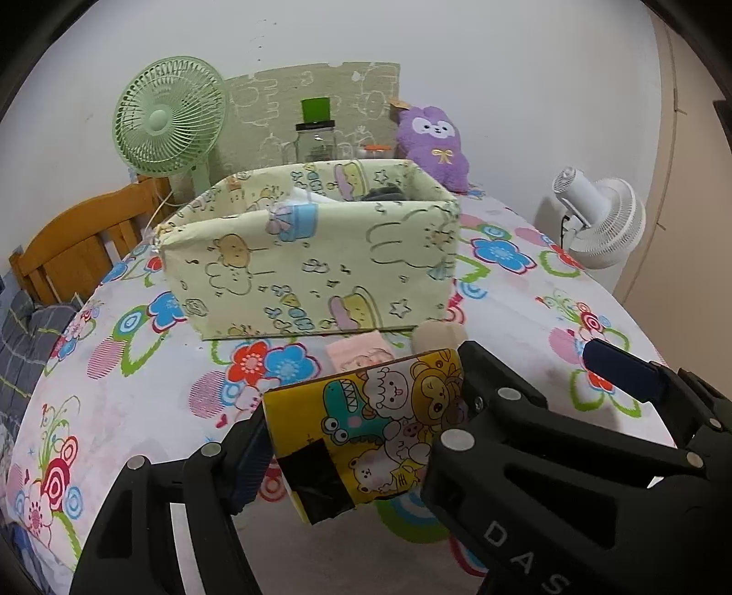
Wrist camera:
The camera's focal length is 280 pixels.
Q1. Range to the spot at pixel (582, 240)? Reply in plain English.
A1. The range from the camera to the spot at pixel (582, 240) is 564 mm.

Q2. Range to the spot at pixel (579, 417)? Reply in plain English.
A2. The range from the camera to the spot at pixel (579, 417) is 143 mm.

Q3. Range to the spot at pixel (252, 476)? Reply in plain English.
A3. The range from the camera to the spot at pixel (252, 476) is 70 mm.

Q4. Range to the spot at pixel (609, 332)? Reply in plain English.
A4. The range from the camera to the spot at pixel (609, 332) is 201 mm.

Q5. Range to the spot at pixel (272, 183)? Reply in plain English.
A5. The range from the camera to the spot at pixel (272, 183) is 256 mm.

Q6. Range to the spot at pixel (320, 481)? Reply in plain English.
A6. The range from the camera to the spot at pixel (320, 481) is 80 mm.

